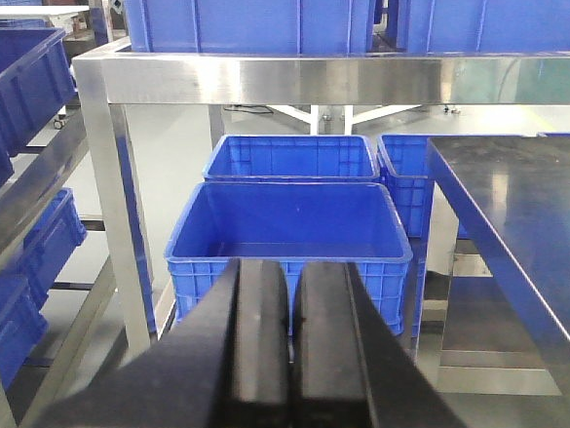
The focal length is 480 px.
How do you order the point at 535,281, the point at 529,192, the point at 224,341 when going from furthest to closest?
1. the point at 529,192
2. the point at 535,281
3. the point at 224,341

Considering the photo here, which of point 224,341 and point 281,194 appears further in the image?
point 281,194

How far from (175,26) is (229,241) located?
58.1cm

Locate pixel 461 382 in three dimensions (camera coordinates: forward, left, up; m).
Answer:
(0.820, -0.289, -0.276)

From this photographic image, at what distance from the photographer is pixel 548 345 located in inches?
13.03

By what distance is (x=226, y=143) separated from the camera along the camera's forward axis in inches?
52.15

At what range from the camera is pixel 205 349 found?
80mm

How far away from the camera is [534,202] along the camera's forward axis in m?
0.48

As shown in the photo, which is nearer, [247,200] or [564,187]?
[564,187]

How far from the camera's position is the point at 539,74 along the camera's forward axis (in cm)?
58.8

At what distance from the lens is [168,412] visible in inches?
2.46

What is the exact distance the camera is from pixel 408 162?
1283mm

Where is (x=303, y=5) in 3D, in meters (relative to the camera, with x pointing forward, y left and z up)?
(0.594, -0.023, 0.262)

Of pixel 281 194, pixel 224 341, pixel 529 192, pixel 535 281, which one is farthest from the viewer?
pixel 281 194

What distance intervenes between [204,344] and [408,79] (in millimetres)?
568

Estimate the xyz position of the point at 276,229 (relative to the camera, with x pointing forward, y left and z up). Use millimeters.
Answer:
(1099, 20, -35)

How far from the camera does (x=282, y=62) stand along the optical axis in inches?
22.88

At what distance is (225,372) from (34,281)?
123.8cm

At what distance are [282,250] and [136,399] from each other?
1.03 m

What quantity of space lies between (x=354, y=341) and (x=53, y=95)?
124.3 centimetres

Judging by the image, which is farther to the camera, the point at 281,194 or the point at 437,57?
the point at 281,194

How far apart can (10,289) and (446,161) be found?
91.9cm

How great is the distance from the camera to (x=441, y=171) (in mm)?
565
